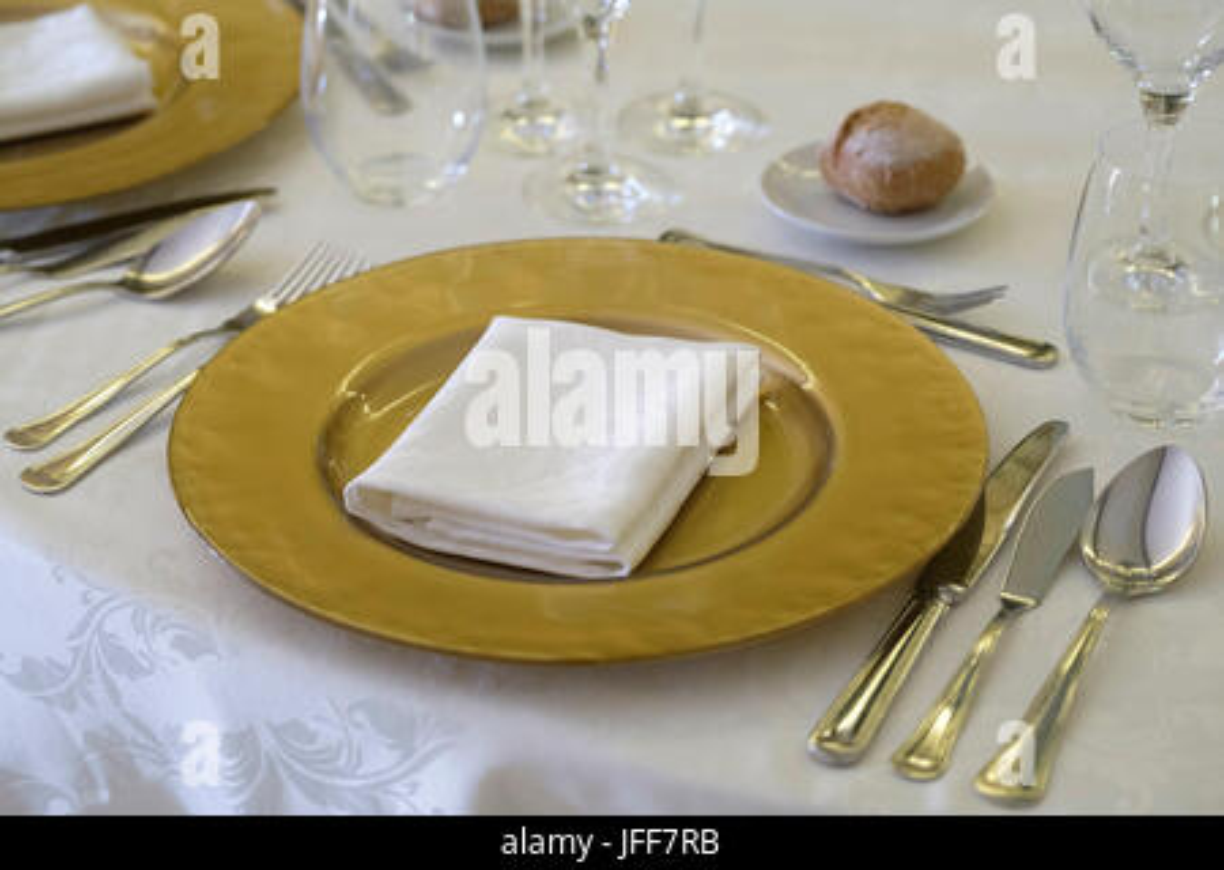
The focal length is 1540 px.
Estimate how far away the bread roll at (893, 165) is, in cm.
106.2
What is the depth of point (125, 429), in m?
0.90
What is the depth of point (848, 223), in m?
1.08
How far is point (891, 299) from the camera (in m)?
0.94
